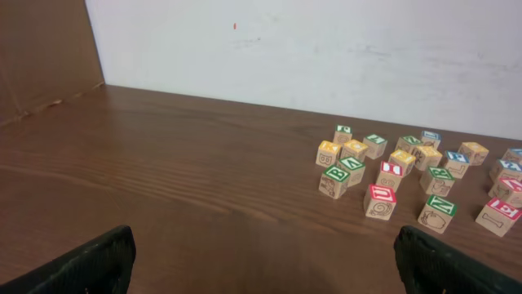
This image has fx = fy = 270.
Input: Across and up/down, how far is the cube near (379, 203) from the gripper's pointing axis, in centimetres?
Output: Right: 14.4cm, down: 13.3cm
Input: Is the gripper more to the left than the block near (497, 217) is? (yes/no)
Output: Yes
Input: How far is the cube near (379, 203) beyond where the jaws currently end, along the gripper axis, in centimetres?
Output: Roughly 19.1cm
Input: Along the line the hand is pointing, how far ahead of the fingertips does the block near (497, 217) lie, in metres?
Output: Roughly 0.178m
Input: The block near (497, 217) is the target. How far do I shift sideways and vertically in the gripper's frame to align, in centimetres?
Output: Right: 28.5cm, down: 14.4cm
